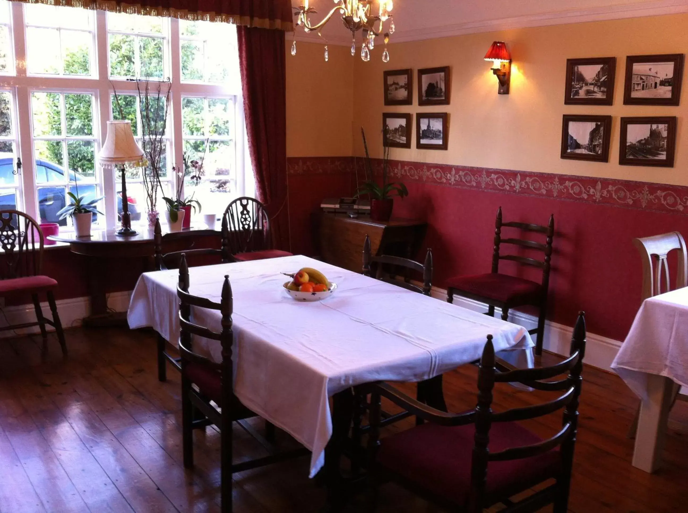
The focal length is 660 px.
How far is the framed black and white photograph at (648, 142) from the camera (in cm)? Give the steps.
Opposite edges: (619, 142), (675, 142)
True size ≈ 31.6 cm
Size in the image = 675 − 619 = 56 px
Distance from the camera = focal length × true size / size in the image = 660 × 31.6 / 56 = 372.4 cm
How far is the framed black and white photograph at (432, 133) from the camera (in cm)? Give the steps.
Opposite edges: (432, 112), (432, 149)
True size ≈ 28.1 cm
Size in the image = 149 − 112 = 37 px
Distance from the camera = focal length × true size / size in the image = 660 × 28.1 / 37 = 501.2 cm
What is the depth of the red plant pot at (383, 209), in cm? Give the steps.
Opposite edges: (381, 198), (381, 221)
True size ≈ 17.7 cm
Size in the image = 221 − 198 = 23 px
Distance from the camera = focal length × true size / size in the image = 660 × 17.7 / 23 = 507.9 cm
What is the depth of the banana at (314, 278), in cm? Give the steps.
Opposite edges: (299, 271), (330, 283)
True size ≈ 15.1 cm
Size in the image = √((330 − 299)² + (283 − 271)²) = 33 px
Distance from the camera = focal length × true size / size in the image = 660 × 15.1 / 33 = 302.0 cm
